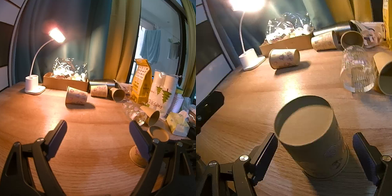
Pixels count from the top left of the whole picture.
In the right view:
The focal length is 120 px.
**Question:** Can you tell me whether the point at column 237, row 186 or the point at column 257, row 88 is closer to the camera?
**Answer:** The point at column 237, row 186.

**Question:** Could you estimate how far the point at column 263, row 58 is from the camera?
**Answer:** 545 millimetres.

**Question:** Could you estimate how far the point at column 259, row 14 is from the camera?
**Answer:** 490 millimetres.

